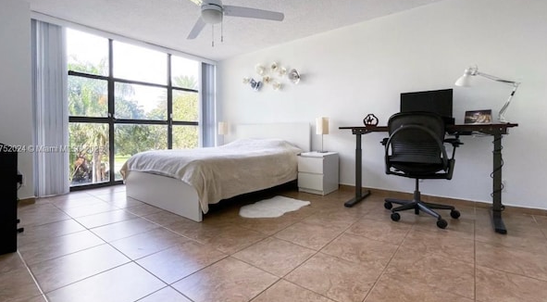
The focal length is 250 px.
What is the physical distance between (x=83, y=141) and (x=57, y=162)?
1.61 feet

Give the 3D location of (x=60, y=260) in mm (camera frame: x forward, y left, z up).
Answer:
(1741, 1450, -749)

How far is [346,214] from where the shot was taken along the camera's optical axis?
8.83ft

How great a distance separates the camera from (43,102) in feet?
11.5

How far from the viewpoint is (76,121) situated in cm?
389

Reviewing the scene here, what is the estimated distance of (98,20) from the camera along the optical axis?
3.60m

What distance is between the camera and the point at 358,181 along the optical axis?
3172 millimetres

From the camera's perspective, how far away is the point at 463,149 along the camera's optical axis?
9.62 ft

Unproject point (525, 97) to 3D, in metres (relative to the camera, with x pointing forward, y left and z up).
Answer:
(2.57, -2.66, 0.56)

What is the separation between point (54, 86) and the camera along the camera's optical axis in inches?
141

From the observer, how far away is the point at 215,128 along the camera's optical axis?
5743 mm

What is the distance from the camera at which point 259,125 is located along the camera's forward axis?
15.7 ft

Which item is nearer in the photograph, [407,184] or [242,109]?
[407,184]

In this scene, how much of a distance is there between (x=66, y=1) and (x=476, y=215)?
5294 millimetres

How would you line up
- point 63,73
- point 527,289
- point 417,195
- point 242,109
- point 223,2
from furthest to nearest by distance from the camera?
point 242,109
point 63,73
point 223,2
point 417,195
point 527,289

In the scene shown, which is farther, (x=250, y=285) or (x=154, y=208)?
(x=154, y=208)

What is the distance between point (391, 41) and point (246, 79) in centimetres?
274

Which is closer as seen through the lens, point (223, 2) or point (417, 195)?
point (417, 195)

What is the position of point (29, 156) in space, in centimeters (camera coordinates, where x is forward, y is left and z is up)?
(329, 315, -7)

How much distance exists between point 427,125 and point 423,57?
4.40 ft

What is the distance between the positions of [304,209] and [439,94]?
6.76 ft

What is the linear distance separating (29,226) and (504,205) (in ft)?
16.0

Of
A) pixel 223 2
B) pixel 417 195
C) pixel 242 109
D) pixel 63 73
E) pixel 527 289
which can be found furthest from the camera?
pixel 242 109
